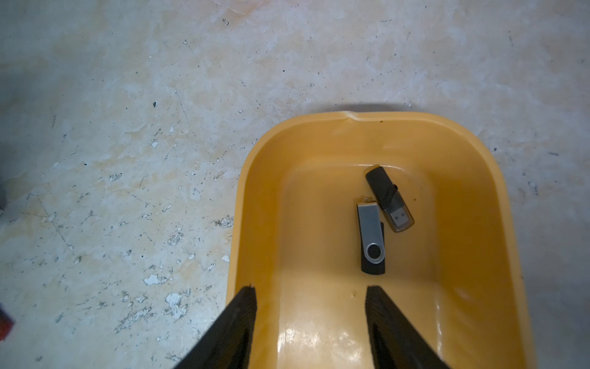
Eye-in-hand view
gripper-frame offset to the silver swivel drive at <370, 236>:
Right: 0.052 m, then down: 0.026 m, then forward: 0.072 m
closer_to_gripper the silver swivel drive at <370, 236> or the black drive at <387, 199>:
The silver swivel drive
